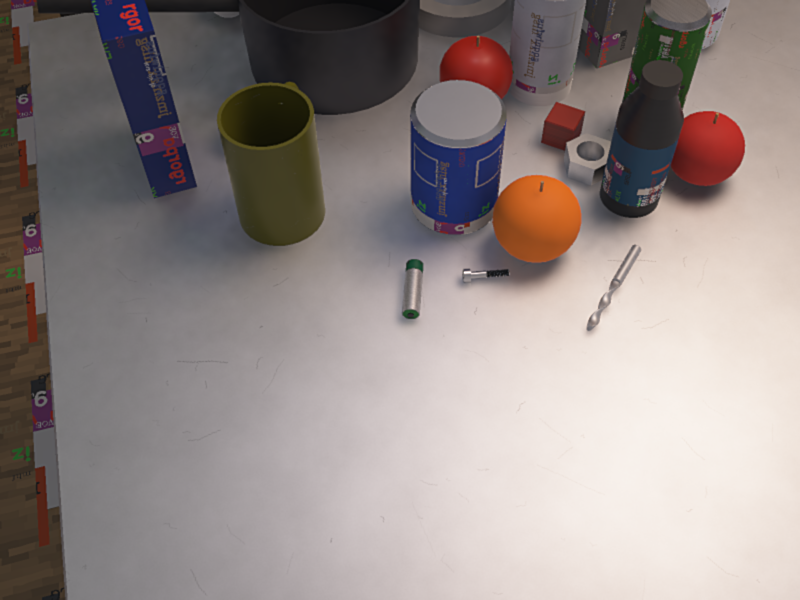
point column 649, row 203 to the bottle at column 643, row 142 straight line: 74 millimeters
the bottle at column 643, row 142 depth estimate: 724 millimeters
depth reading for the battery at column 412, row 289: 734 millimeters
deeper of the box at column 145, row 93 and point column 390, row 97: point column 390, row 97
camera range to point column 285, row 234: 769 millimeters
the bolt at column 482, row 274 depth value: 750 millimeters
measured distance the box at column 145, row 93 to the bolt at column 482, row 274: 299 millimeters
